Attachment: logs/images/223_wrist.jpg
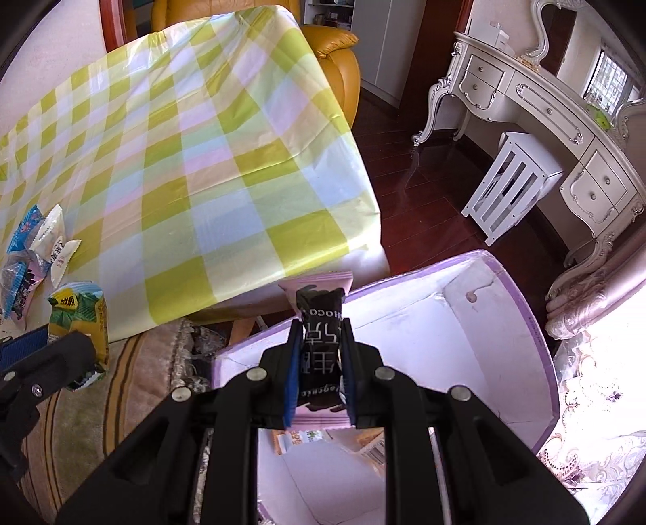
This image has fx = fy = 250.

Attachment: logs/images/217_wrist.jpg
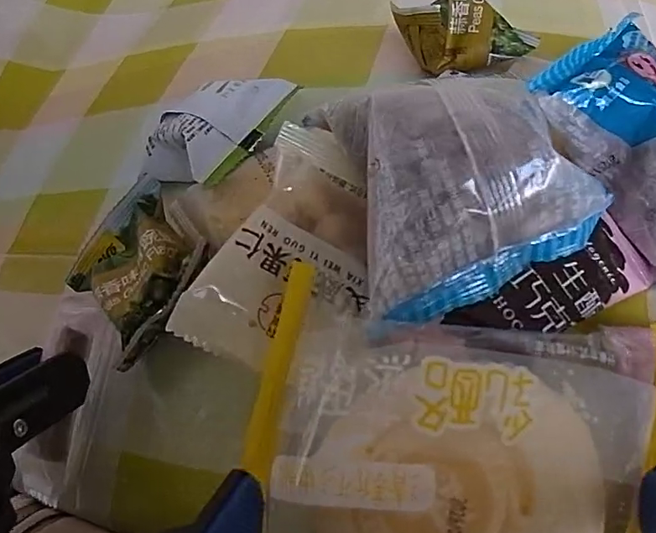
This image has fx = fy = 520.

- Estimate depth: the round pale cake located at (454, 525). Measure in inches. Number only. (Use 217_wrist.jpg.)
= 3.5
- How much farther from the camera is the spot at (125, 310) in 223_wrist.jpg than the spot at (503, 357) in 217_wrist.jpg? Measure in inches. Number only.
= 2.1
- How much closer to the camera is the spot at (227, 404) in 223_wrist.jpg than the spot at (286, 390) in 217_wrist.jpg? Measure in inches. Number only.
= 2.3
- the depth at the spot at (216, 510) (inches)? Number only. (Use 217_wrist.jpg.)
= 3.6
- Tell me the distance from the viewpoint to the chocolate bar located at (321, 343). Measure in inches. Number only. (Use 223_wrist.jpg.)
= 4.1
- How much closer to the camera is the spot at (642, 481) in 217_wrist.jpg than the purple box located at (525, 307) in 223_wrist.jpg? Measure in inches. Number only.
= 4.8
